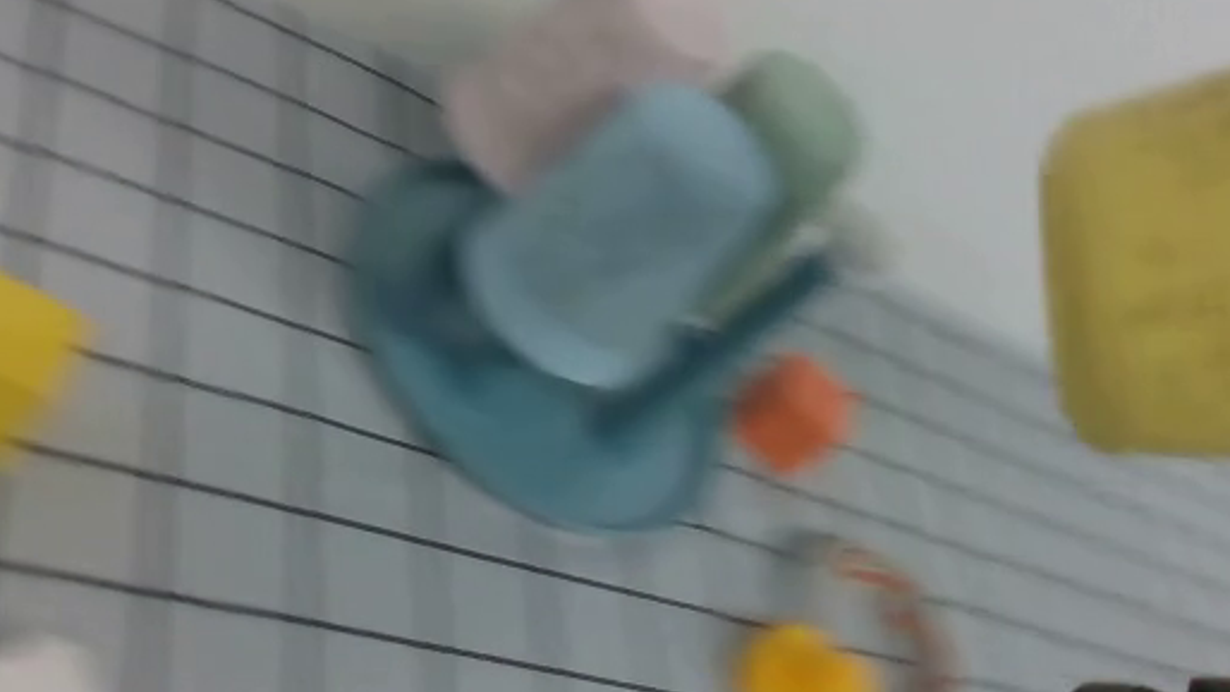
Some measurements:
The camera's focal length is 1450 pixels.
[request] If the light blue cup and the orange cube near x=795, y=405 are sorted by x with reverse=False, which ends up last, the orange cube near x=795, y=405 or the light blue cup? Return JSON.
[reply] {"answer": "the orange cube"}
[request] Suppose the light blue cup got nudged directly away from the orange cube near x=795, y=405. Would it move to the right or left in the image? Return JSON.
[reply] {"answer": "left"}
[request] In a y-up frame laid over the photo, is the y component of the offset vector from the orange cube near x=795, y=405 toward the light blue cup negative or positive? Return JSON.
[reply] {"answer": "positive"}
